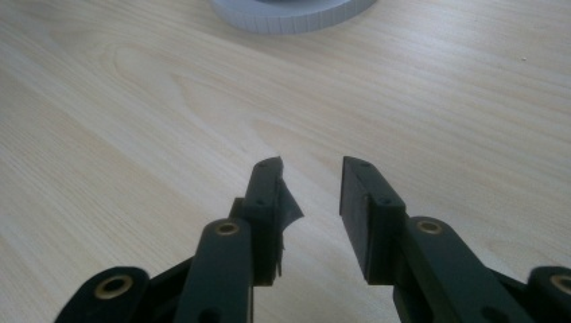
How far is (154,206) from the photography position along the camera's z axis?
0.566 feet

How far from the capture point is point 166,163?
18.6 cm

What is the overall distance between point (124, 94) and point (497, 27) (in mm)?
271

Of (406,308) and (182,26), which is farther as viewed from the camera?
(182,26)

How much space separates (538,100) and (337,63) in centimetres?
12.0

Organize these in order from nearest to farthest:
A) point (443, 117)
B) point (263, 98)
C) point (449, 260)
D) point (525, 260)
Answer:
1. point (449, 260)
2. point (525, 260)
3. point (443, 117)
4. point (263, 98)

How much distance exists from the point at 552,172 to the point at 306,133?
0.128 meters

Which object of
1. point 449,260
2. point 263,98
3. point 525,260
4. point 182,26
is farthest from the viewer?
point 182,26

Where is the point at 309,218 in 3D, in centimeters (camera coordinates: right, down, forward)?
(1.3, 3.0, 15.5)

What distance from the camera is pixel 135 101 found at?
0.711 ft

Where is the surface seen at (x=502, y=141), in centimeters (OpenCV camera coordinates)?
(11.9, -1.1, 15.8)

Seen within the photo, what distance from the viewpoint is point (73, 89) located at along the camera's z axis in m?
0.234

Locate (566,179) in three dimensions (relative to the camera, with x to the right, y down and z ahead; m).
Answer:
(0.139, 0.009, 0.144)

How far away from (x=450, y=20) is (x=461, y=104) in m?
0.076

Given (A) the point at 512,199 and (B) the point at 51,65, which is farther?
(B) the point at 51,65

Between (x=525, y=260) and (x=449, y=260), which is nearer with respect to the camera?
(x=449, y=260)

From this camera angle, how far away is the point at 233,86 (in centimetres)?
20.9

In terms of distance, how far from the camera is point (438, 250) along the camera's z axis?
0.200ft

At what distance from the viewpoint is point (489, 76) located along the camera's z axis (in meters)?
0.179

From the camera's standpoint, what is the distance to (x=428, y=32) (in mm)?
204

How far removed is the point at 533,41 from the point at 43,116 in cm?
35.1

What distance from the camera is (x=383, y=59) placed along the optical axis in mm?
199

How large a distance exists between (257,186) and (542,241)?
0.449ft
